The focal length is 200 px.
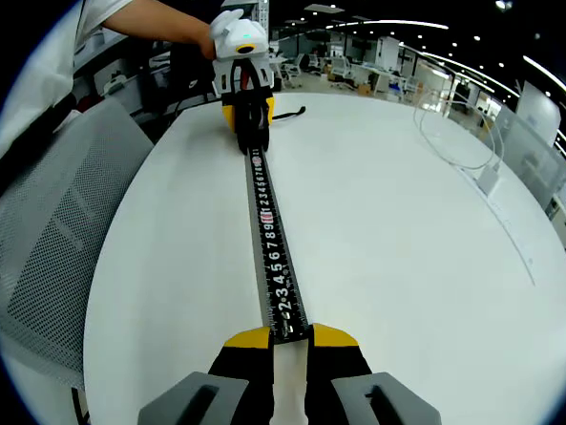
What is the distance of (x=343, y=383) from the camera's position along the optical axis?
0.05 meters

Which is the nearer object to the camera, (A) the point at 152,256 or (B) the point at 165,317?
(B) the point at 165,317

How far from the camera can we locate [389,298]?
13.2 centimetres

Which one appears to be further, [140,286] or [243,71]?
[243,71]

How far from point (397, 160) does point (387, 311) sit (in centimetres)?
23.5

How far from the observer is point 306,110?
1.413 ft

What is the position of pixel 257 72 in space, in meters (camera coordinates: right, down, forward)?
(-0.045, -0.233, 0.274)

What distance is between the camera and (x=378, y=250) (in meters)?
0.16

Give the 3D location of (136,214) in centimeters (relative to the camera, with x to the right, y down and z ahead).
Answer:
(-18.1, -0.1, 20.1)

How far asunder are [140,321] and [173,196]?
151 mm

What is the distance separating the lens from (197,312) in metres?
0.13

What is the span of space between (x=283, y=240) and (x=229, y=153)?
0.599 feet

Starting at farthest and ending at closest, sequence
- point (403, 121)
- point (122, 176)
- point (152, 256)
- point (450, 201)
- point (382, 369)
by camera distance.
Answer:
1. point (403, 121)
2. point (122, 176)
3. point (450, 201)
4. point (152, 256)
5. point (382, 369)

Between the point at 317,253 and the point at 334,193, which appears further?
the point at 334,193

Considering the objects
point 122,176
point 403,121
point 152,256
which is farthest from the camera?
point 403,121

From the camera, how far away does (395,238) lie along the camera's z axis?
17.2 centimetres

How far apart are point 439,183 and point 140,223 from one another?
405 mm

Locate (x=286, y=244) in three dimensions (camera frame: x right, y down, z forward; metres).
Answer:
(0.003, 0.026, 0.165)

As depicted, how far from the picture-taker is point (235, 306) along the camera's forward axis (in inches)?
5.20

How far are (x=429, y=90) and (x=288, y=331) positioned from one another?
6009mm

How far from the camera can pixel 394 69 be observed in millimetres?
3676

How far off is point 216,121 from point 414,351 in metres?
0.49

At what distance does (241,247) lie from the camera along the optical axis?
16.9 cm
